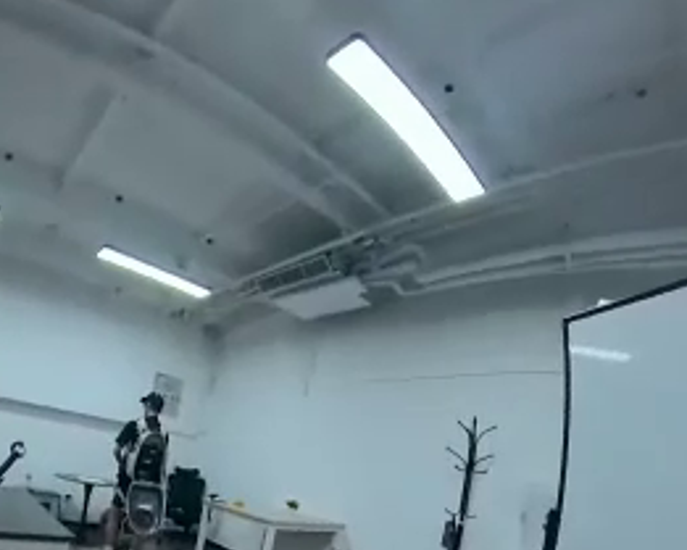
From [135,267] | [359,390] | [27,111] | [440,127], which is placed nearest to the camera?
[440,127]

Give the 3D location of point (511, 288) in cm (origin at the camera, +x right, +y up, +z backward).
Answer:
(137.8, -4.8, -359.7)

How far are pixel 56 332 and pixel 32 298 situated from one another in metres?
0.49

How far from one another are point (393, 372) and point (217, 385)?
2.61m

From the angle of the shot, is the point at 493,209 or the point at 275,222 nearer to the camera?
the point at 493,209

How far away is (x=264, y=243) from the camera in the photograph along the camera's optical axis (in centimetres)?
430.4

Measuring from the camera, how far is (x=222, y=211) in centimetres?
384.3

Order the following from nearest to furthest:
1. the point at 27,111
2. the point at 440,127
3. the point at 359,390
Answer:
the point at 440,127 → the point at 27,111 → the point at 359,390

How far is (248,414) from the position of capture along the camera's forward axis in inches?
181.84

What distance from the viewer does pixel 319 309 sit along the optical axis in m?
4.25

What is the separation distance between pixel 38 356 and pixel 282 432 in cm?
295.5

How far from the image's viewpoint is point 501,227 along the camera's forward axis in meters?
3.55

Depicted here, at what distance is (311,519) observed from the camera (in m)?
3.15

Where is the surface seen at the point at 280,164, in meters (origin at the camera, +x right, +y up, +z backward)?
(-0.421, 0.817, -3.129)

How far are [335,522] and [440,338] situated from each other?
1.90 m

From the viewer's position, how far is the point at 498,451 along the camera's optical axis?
2971 millimetres

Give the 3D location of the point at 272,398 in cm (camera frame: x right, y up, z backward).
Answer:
(-76.2, -139.6, -452.1)

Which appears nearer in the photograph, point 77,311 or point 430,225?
point 430,225

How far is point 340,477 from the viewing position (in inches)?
140.12

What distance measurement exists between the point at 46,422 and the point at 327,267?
3434mm

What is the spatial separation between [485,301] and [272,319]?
2547 millimetres

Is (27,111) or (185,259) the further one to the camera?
(185,259)

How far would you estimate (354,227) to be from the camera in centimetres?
372.3
